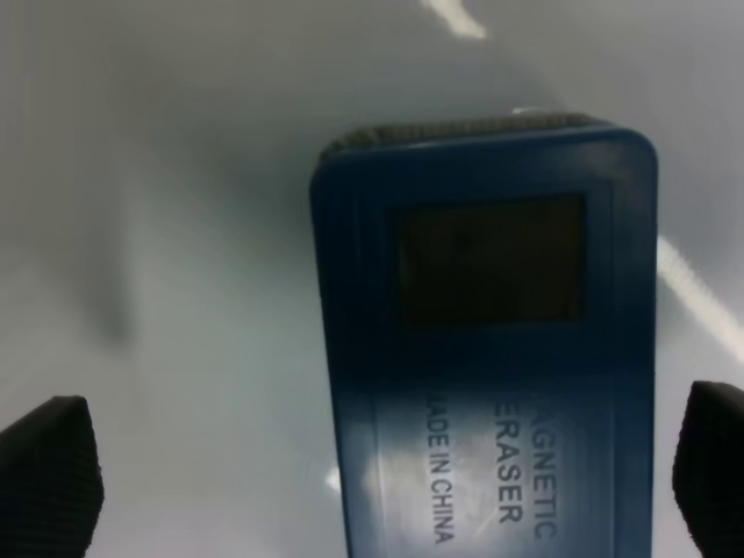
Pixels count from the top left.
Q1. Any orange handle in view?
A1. no

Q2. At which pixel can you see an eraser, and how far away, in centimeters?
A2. x=501, y=349, 11.7 centimetres

